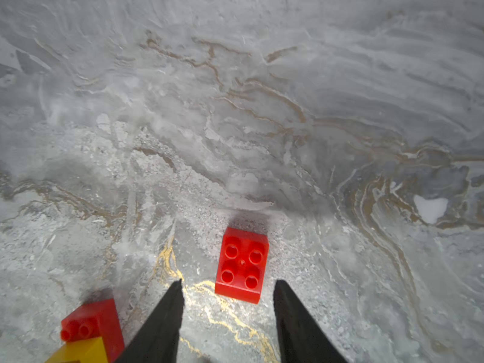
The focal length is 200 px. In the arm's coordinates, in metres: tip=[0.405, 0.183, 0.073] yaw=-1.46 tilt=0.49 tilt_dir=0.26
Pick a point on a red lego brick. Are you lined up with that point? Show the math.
Red lego brick: pixel (244, 246)
Going straight down, the gripper lands at: (237, 258)
Gap right in the picture ≈ 0.005 m
Gap up in the picture ≈ 0.008 m
Picture right, in the arm's axes = (cos(yaw), sin(yaw)) = (cos(-1.46), sin(-1.46)) = (0.111, -0.994)
Picture up, in the arm's axes = (-sin(yaw), cos(yaw)) = (0.994, 0.111)
Move = gap right × picture right + gap up × picture up = 0.005 × (0.111, -0.994) + 0.008 × (0.994, 0.111) = (0.009, -0.004) m
New position = tip + move = (0.405, 0.183) + (0.009, -0.004) = (0.414, 0.179) m
Distance to move = √(0.009² + (-0.004)²) = 0.010 m
Lined up (within 0.02 m)? 0.010 < 0.02, so yes
